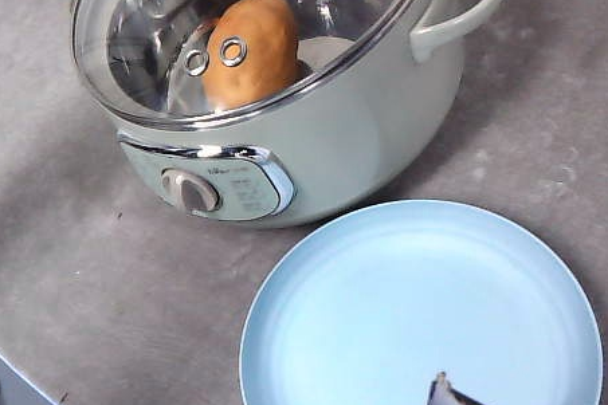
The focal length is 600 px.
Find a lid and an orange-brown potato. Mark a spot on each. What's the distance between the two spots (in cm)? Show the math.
Lid: at (179, 47), depth ≈ 47.5 cm
Orange-brown potato: at (259, 19), depth ≈ 39.6 cm
Offset in the image plane ≈ 5.9 cm
Depth offset = 47.5 - 39.6 = 7.9 cm
Total distance = √(offset in the image plane² + depth offset²) = √(5.9² + 7.9²) = 9.9 cm
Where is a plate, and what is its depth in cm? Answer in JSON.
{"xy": [403, 291], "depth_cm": 38.8}
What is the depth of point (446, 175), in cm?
41.7
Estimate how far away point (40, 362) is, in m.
0.483
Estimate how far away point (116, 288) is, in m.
0.486
